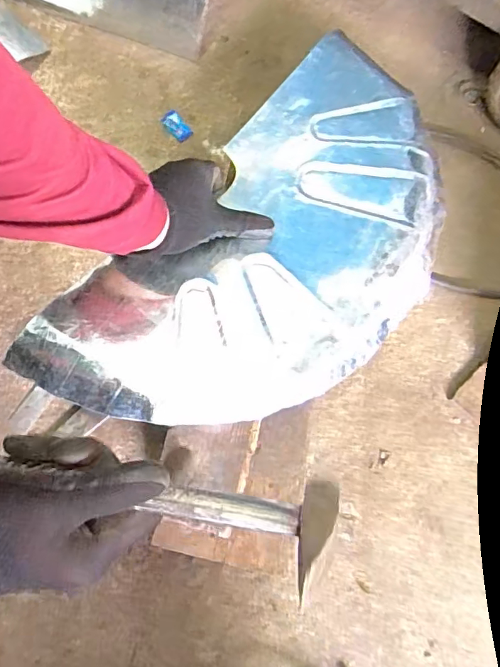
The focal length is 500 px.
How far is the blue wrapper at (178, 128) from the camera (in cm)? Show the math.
Edges: (164, 114), (187, 140)
Real span ≈ 4.8 cm
Apparent span = √((187 − 164)² + (140 − 114)²) = 35 px
Distance from the camera = focal length × real span / apparent span = 500 × 4.8 / 35 = 68.6 cm
